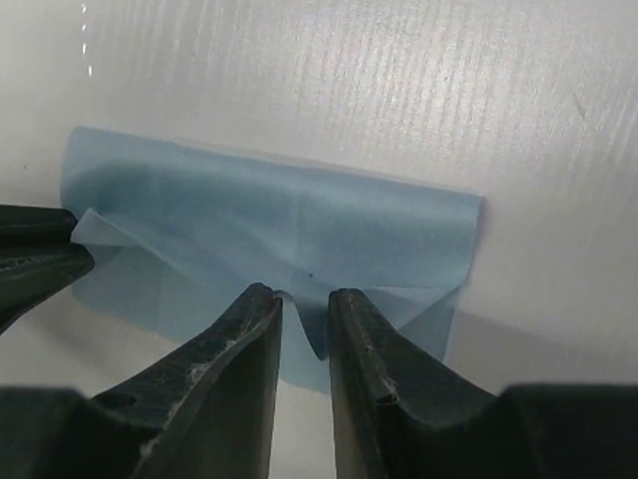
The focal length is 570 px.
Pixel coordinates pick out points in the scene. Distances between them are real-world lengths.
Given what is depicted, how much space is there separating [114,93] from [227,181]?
5.5cm

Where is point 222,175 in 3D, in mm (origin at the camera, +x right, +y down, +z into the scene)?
(-30, -20, 178)

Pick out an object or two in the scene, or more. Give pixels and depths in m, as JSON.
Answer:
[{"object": "cloth", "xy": [287, 229], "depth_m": 0.172}]

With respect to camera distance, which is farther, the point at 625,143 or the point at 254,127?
the point at 254,127

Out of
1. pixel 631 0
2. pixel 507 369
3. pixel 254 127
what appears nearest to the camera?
pixel 631 0

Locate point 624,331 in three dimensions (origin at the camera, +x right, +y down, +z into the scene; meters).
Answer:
(0.076, 0.023, 0.143)

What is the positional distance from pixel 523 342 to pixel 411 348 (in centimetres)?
6.6

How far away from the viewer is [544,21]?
14.2 centimetres

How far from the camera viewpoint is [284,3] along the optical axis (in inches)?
6.57

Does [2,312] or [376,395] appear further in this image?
[2,312]

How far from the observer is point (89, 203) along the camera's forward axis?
19.8 centimetres

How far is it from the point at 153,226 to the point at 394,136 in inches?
3.40

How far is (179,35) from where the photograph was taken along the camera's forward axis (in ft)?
0.59

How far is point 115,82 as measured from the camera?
19.2 centimetres

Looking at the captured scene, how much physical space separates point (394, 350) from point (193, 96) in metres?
0.12

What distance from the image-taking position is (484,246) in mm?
154

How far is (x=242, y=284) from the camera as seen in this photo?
18.3cm

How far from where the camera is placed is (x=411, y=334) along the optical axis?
0.16m
